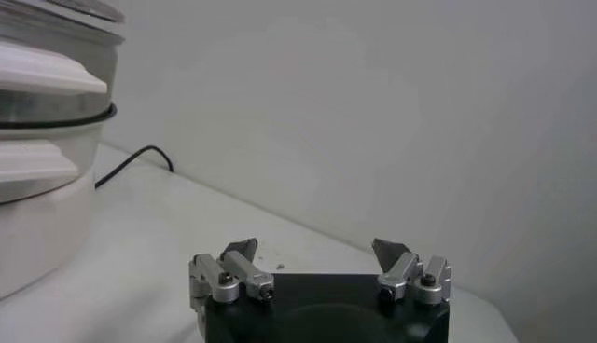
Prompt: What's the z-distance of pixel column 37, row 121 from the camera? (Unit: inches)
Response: It's 8.2 in away.

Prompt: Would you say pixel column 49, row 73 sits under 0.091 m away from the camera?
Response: no

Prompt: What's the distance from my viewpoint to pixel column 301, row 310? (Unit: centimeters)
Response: 13.5 cm or so.

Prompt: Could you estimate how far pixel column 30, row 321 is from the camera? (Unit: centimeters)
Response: Approximately 23.7 cm.

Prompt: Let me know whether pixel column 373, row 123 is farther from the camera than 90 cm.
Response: no

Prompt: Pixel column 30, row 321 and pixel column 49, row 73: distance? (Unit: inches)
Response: About 7.7 in apart.

